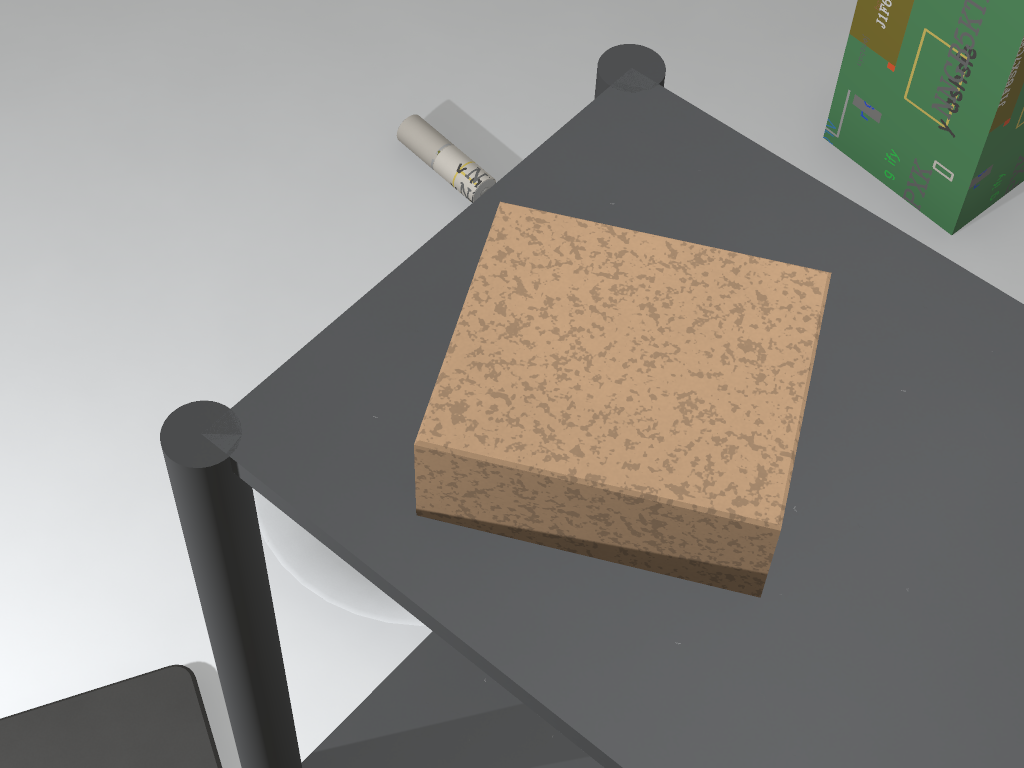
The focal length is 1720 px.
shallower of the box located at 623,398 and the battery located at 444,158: The box
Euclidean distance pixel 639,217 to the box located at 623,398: 3.2 inches
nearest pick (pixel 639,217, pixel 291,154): Pixel 639,217
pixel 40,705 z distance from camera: 30.8 inches
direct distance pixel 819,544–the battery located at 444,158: 24.5 inches
